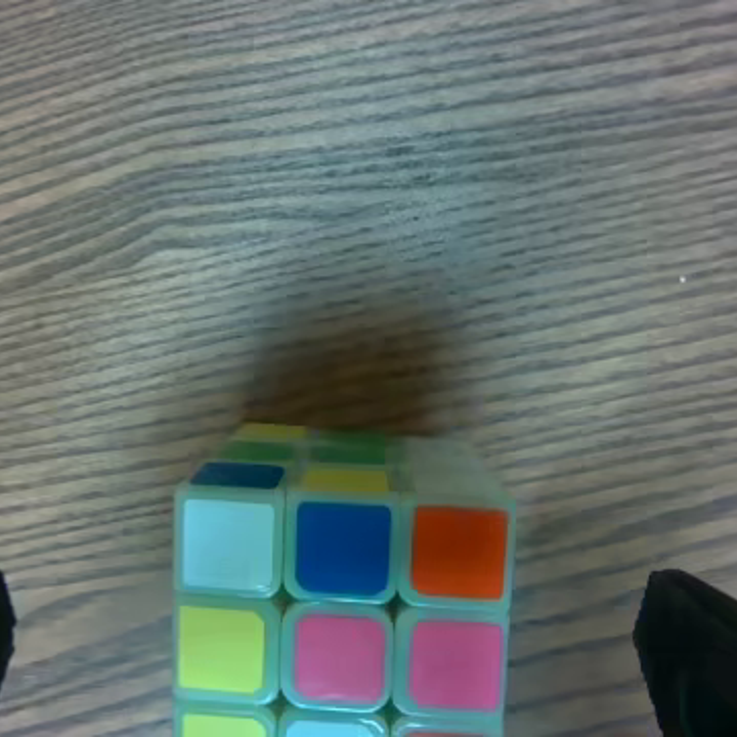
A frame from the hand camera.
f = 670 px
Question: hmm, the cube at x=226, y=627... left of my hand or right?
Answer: left

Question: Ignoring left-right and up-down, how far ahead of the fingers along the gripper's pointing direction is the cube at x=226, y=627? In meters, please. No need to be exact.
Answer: 0.01 meters

